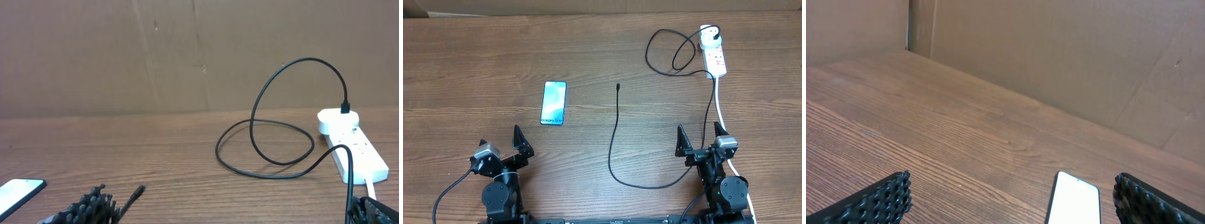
Check whether the socket @ <359, 153> lies right of the TCP. Yes.
What is the depth gap between the gripper fingertips and the socket @ <359, 153>, along the approach direction only (millimeters)? No need to be exact. Say it as you would aloud. Two hundred sixty millimetres.
